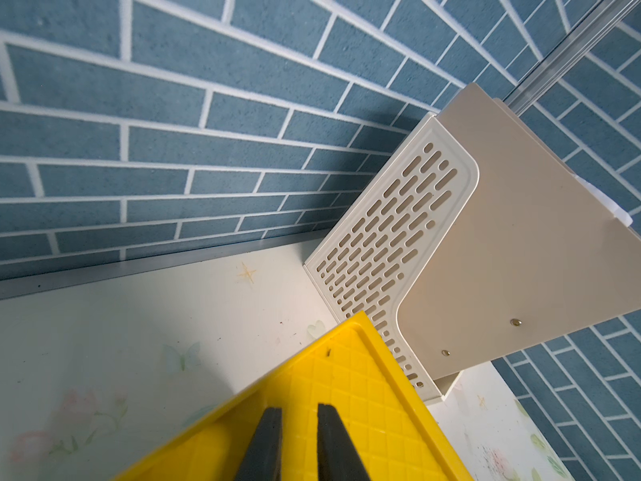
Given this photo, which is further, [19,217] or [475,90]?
[475,90]

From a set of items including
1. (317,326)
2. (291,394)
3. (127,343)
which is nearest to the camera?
(291,394)

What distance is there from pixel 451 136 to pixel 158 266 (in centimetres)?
36.8

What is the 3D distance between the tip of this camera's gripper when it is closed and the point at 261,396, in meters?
0.02

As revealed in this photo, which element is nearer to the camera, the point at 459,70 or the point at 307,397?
the point at 307,397

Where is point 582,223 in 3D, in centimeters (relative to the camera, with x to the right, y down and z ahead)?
(22.3, -1.2, 25.1)

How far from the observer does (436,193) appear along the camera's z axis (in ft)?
1.01

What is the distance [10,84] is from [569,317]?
1.550 ft

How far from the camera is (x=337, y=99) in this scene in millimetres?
322

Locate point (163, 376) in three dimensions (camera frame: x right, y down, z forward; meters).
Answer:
(-0.167, 0.135, 0.265)

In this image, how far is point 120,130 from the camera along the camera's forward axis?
212 mm

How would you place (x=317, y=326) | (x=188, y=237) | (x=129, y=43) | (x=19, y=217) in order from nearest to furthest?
1. (x=129, y=43)
2. (x=19, y=217)
3. (x=188, y=237)
4. (x=317, y=326)

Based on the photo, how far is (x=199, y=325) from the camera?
312 millimetres

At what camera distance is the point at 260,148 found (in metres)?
0.31

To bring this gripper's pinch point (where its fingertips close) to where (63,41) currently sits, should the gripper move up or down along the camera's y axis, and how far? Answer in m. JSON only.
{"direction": "up", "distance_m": 0.170}

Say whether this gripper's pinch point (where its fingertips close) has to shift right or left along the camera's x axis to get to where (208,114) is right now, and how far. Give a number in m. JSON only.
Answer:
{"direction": "left", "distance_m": 0.096}

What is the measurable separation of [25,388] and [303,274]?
0.34m

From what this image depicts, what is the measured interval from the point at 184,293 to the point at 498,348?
37.9cm

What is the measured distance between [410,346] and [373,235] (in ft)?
0.50

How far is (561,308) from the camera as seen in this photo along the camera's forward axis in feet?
0.90

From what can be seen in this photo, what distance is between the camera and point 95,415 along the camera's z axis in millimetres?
221

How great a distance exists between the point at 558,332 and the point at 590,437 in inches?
19.18

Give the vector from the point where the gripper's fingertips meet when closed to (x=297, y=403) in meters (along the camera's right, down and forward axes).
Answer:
(-0.002, 0.004, 0.011)

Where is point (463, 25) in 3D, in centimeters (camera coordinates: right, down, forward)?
(16.5, -23.4, 34.7)

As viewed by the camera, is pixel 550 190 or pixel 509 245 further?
pixel 509 245

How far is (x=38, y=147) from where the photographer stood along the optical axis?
0.618 feet

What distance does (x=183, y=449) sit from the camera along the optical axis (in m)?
0.08
